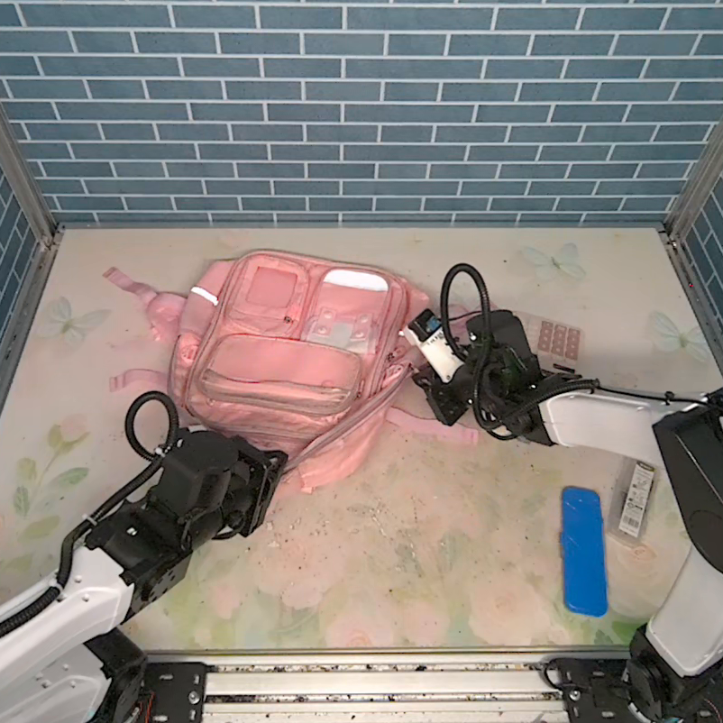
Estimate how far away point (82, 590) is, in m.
0.549
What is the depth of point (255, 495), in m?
0.744
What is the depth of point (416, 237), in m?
1.234
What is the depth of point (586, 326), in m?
1.102
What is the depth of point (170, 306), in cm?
107.6
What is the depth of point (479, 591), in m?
0.838
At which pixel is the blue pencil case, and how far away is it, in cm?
(583, 559), 85.4 cm
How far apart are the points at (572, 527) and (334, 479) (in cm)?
32.6
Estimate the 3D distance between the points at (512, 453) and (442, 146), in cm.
51.8
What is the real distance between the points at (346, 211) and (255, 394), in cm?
48.3
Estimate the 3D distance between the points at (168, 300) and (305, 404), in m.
0.349
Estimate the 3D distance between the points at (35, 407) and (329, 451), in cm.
47.4
